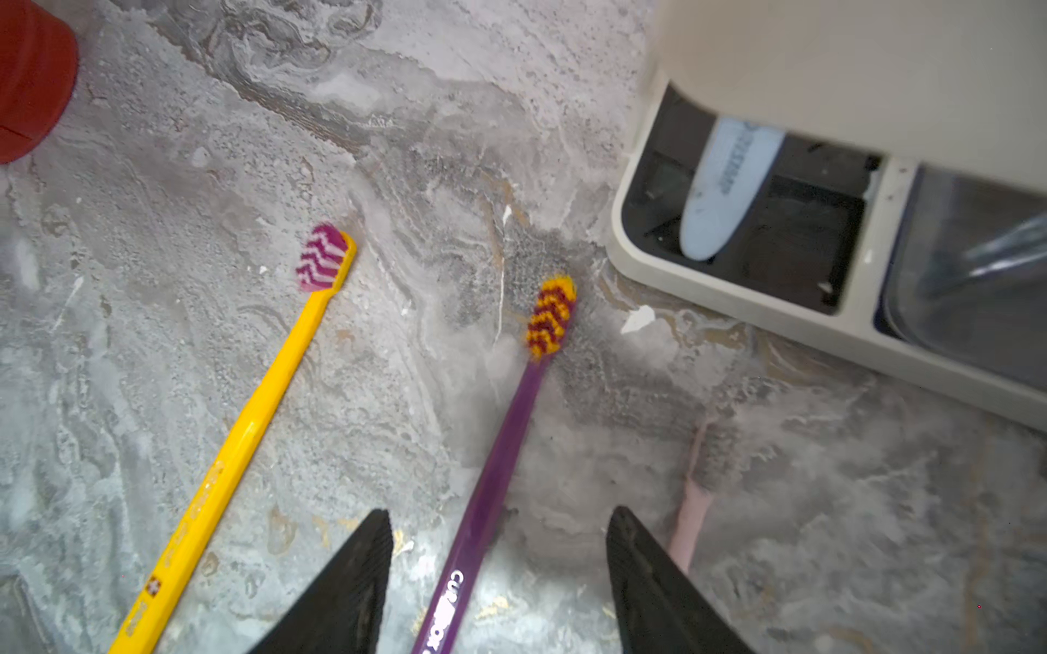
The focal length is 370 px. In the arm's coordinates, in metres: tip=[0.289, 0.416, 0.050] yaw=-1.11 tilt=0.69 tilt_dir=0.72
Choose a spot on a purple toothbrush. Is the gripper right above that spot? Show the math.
Purple toothbrush: at (501, 448)
Going straight down, the gripper lands at: (524, 498)
Error right in the image ≈ -0.008 m
Error up in the image ≈ 0.016 m
Image right, in the arm's axes = (cos(yaw), sin(yaw)) = (cos(-1.11), sin(-1.11)) = (0.445, -0.896)
Image up, in the arm's axes = (-sin(yaw), cos(yaw)) = (0.896, 0.445)
Move = error right * image right + error up * image up = -0.008 * (0.445, -0.896) + 0.016 * (0.896, 0.445) = (0.011, 0.014) m
Goal = tip + move = (0.289, 0.416) + (0.011, 0.014) = (0.300, 0.430) m
Distance to move = sqrt(0.011^2 + 0.014^2) = 0.018 m
Lined up (within 0.02 m)? 0.018 < 0.02, so yes
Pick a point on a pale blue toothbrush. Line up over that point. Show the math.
Pale blue toothbrush: at (727, 187)
Going straight down, the gripper lands at: (524, 498)
Error right in the image ≈ 0.059 m
Error up in the image ≈ 0.083 m
Image right, in the arm's axes = (cos(yaw), sin(yaw)) = (cos(-1.11), sin(-1.11)) = (0.445, -0.896)
Image up, in the arm's axes = (-sin(yaw), cos(yaw)) = (0.896, 0.445)
Move = error right * image right + error up * image up = 0.059 * (0.445, -0.896) + 0.083 * (0.896, 0.445) = (0.101, -0.016) m
Goal = tip + move = (0.289, 0.416) + (0.101, -0.016) = (0.390, 0.400) m
Distance to move = sqrt(0.101^2 + (-0.016)^2) = 0.102 m
Lined up to begin with (within 0.02 m)? 0.102 >= 0.02, so no
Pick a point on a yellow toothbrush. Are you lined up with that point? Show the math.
Yellow toothbrush: at (244, 435)
Going straight down, the gripper lands at: (524, 498)
Error right in the image ≈ -0.111 m
Error up in the image ≈ 0.018 m
Image right, in the arm's axes = (cos(yaw), sin(yaw)) = (cos(-1.11), sin(-1.11)) = (0.445, -0.896)
Image up, in the arm's axes = (-sin(yaw), cos(yaw)) = (0.896, 0.445)
Move = error right * image right + error up * image up = -0.111 * (0.445, -0.896) + 0.018 * (0.896, 0.445) = (-0.033, 0.107) m
Goal = tip + move = (0.289, 0.416) + (-0.033, 0.107) = (0.256, 0.523) m
Distance to move = sqrt((-0.033)^2 + 0.107^2) = 0.112 m
Lined up (within 0.02 m)? 0.112 >= 0.02, so no
